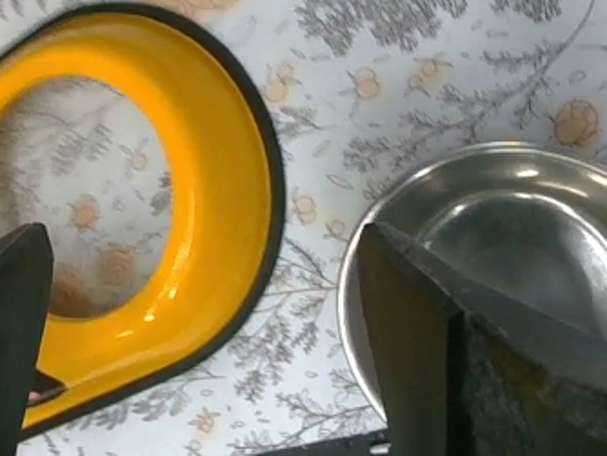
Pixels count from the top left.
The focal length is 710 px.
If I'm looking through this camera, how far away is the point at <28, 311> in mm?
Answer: 127 millimetres from the camera.
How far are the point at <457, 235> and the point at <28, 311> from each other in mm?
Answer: Approximately 248 millimetres.
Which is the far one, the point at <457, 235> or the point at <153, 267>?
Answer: The more distant is the point at <153, 267>.
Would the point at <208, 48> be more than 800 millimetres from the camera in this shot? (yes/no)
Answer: no
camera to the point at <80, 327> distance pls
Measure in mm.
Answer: Approximately 361 millimetres.
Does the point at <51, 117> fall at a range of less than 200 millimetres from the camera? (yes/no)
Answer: no
